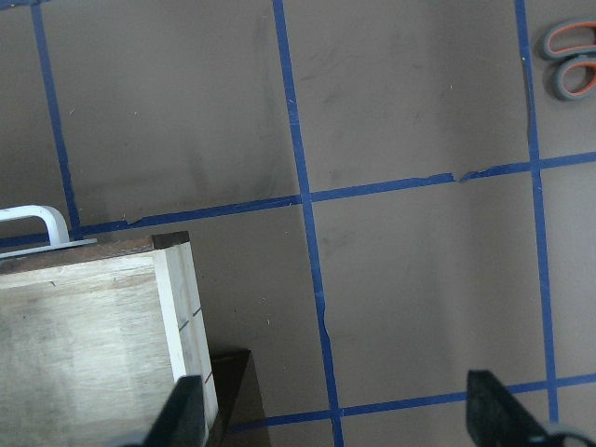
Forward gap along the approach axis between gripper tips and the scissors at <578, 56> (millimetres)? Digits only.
288
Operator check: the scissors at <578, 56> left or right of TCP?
right
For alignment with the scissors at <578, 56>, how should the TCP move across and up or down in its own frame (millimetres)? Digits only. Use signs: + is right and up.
(260, 196)
